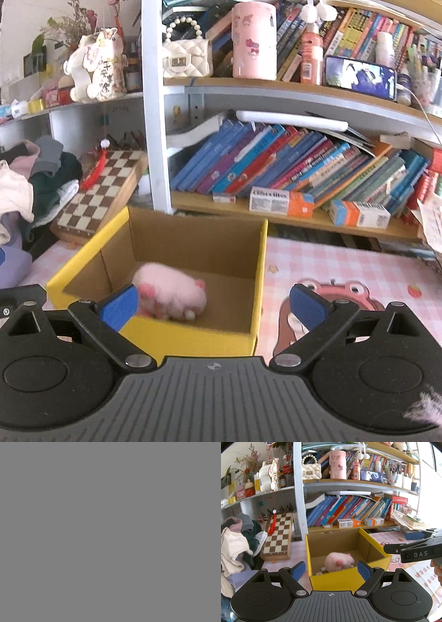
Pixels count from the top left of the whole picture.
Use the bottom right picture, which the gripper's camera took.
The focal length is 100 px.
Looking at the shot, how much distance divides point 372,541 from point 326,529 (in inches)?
12.76

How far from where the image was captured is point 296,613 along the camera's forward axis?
41 mm

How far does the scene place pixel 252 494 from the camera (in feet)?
1.461

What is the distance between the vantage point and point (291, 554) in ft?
1.530

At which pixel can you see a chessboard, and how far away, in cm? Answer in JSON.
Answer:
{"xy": [278, 537], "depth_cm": 45.0}

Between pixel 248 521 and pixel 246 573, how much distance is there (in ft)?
0.948

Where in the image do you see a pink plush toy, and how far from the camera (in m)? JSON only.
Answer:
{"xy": [339, 562], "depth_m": 0.317}

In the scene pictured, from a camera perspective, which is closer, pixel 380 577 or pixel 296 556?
pixel 380 577

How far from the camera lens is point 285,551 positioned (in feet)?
1.339

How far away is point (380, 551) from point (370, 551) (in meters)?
0.064

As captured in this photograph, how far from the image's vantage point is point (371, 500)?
65.1cm

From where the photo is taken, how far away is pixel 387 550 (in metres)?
0.179

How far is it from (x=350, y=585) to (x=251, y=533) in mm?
512

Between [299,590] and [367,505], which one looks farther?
[367,505]

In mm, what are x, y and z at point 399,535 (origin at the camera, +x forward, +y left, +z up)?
(609, -473, 12)

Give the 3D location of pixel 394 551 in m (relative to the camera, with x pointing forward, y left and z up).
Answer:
(0.159, -0.111, -0.024)

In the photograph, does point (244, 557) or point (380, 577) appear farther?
point (244, 557)

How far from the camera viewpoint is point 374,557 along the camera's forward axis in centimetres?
35.6

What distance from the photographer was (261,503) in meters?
0.674
